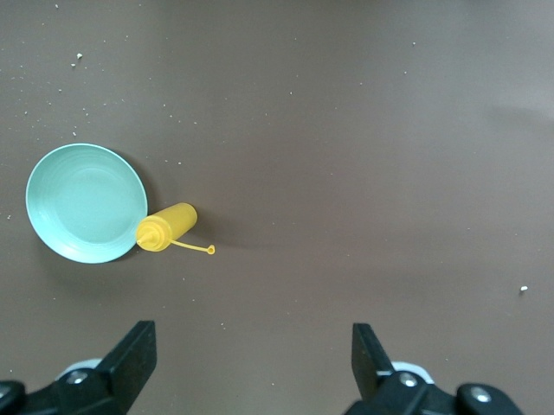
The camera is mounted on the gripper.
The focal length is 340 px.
The yellow squeeze bottle sits 29.4 centimetres from the gripper's fingertips.
